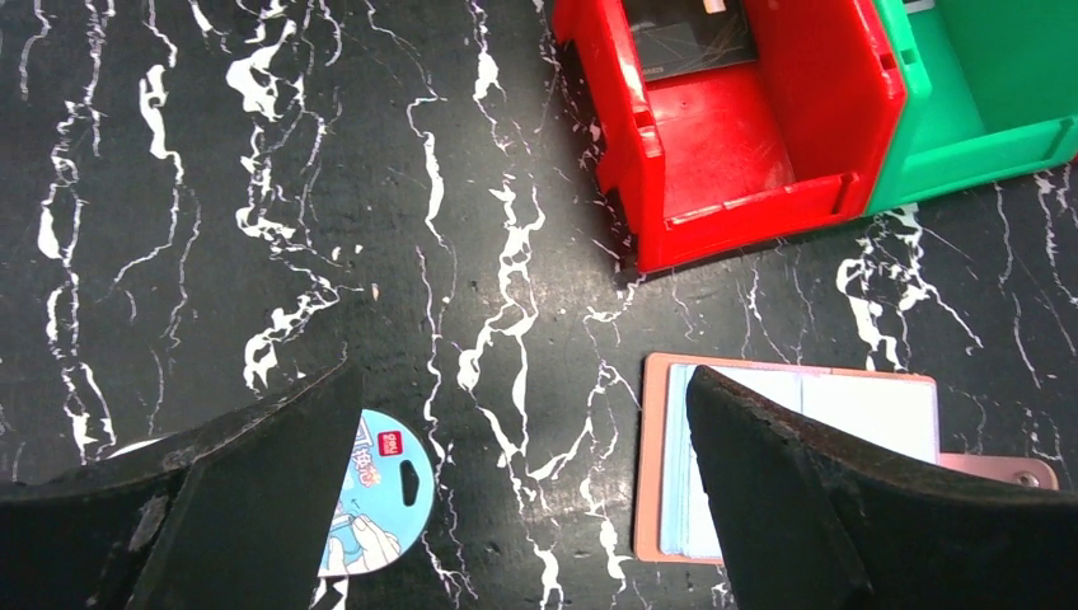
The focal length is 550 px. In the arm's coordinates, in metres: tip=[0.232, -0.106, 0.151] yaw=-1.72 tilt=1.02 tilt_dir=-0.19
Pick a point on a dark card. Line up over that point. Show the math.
Dark card: at (690, 32)
Where the gripper would land: (502, 381)
Gap right in the image ~ 0.102 m
Gap up in the image ~ 0.194 m
Image right, in the arm's axes = (cos(yaw), sin(yaw)) = (cos(-1.72), sin(-1.72)) = (-0.149, -0.989)
Image up, in the arm's axes = (-sin(yaw), cos(yaw)) = (0.989, -0.149)
Move = gap right * image right + gap up * image up = 0.102 * (-0.149, -0.989) + 0.194 * (0.989, -0.149) = (0.177, -0.130) m
Goal = tip + move = (0.232, -0.106) + (0.177, -0.130) = (0.409, -0.236) m
Distance to move = sqrt(0.177**2 + (-0.130)**2) = 0.220 m
Lined up before moving (within 0.02 m)? 0.220 >= 0.02, so no
